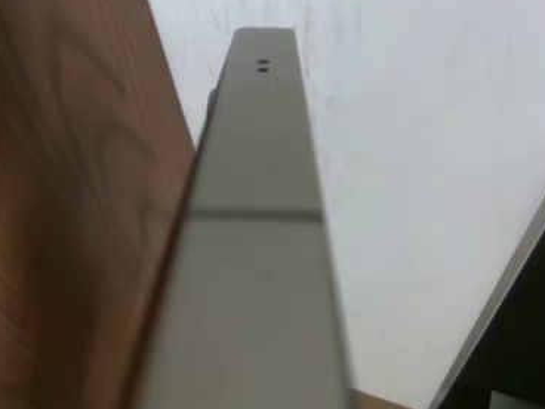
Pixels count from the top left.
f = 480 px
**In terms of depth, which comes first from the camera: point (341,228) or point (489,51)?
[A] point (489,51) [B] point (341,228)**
A

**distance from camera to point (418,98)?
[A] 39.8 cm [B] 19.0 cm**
A

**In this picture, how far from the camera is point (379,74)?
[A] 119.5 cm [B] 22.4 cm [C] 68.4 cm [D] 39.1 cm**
D

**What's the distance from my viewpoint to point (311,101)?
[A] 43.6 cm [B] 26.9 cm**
A

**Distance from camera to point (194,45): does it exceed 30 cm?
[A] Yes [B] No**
A

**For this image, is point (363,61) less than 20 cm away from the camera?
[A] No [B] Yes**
A

